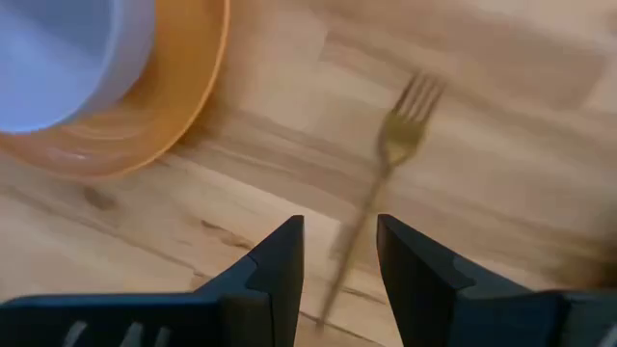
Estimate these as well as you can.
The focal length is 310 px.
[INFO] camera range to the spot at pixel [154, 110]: 24.3 centimetres.
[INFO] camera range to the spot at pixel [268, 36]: 22.0 centimetres.
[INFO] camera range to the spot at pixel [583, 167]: 20.1 centimetres.
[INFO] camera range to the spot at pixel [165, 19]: 22.9 centimetres.
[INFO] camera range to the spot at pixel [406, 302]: 8.1 centimetres.
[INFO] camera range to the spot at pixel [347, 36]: 21.0 centimetres.
